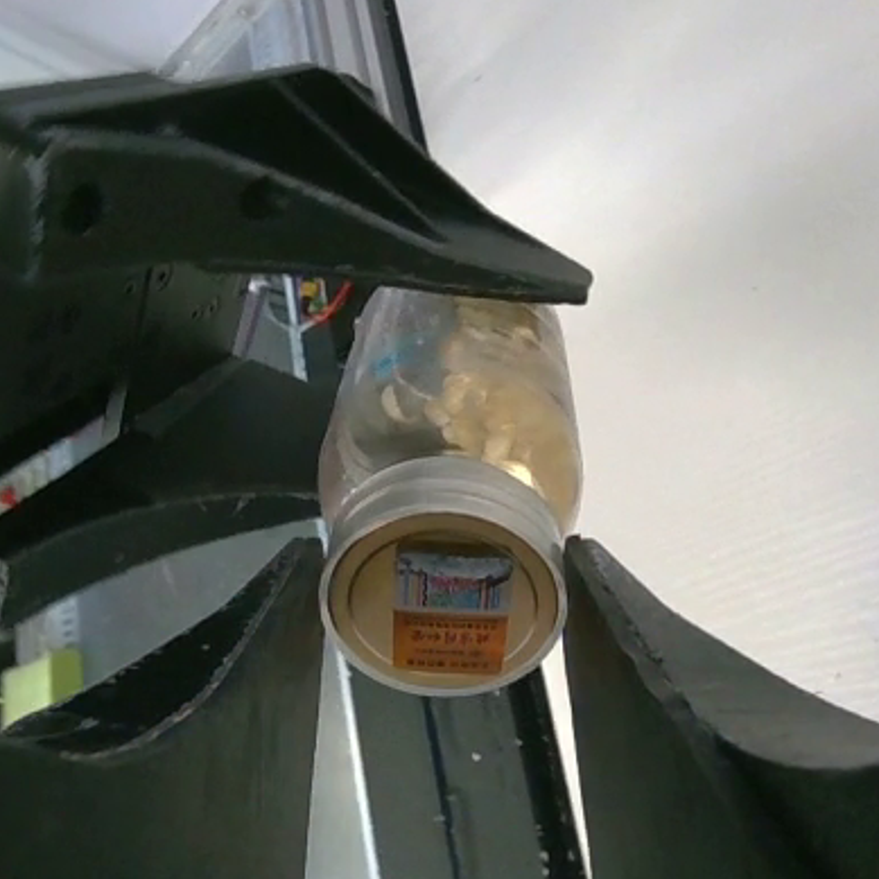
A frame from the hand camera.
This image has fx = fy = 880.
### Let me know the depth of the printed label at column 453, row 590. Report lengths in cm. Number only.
13.5

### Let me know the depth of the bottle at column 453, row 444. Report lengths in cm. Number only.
14.8

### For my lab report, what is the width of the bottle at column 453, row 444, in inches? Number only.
1.9

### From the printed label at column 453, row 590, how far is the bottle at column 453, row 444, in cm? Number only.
2.6

